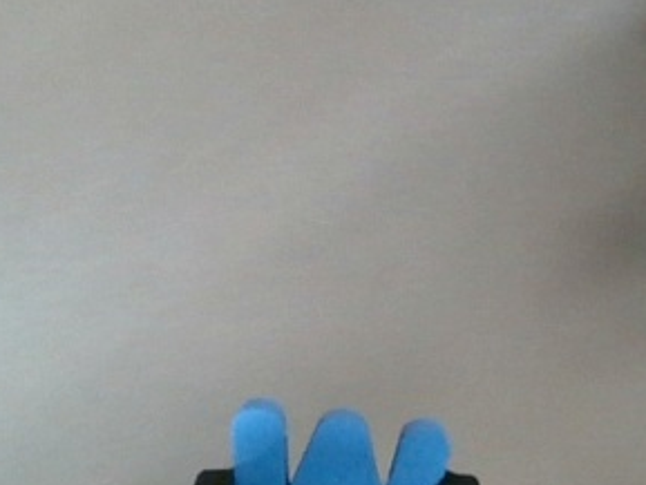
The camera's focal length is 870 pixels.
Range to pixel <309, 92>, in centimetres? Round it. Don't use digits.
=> Thirty-four centimetres.
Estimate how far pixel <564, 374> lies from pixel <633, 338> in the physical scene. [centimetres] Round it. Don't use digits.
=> Three centimetres.
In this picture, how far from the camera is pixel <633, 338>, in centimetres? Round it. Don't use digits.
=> Thirty-three centimetres.
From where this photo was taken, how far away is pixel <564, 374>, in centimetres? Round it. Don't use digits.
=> Thirty-four centimetres.
